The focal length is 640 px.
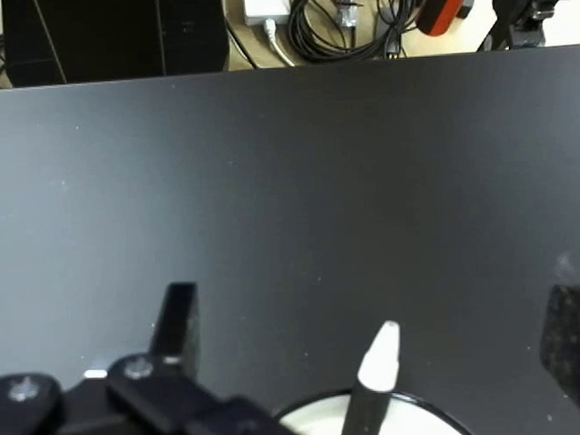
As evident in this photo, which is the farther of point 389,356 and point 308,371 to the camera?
point 308,371

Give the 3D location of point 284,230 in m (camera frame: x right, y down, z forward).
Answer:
(-0.003, 0.006, 0.302)

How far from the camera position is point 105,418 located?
4.27 inches

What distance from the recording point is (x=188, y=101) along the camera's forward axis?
32.1 cm

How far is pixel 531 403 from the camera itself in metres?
0.286

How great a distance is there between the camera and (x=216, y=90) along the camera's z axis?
32.6 cm

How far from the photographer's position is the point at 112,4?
1.415ft

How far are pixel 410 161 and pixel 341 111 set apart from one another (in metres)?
0.043

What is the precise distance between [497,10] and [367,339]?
0.769 feet

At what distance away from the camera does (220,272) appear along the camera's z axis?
29.0 cm

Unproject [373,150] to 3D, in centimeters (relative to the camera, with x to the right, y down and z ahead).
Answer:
(4.1, -3.3, 32.4)

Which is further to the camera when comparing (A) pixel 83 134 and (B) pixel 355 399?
(A) pixel 83 134

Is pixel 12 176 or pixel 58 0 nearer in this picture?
pixel 12 176

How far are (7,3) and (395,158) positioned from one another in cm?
51.8

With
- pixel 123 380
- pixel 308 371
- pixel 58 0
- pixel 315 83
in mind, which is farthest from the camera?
pixel 58 0

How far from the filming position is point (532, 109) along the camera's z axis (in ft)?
1.128

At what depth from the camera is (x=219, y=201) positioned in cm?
30.3

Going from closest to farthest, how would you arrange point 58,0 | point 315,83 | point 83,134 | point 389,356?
1. point 389,356
2. point 83,134
3. point 315,83
4. point 58,0

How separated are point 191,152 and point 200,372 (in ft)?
0.346

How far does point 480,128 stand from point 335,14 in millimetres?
1040

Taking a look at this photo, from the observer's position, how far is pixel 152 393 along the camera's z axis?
10.6 centimetres

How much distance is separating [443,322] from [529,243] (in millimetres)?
61

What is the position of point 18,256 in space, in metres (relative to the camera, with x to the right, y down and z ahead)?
(-0.121, 0.017, 0.282)
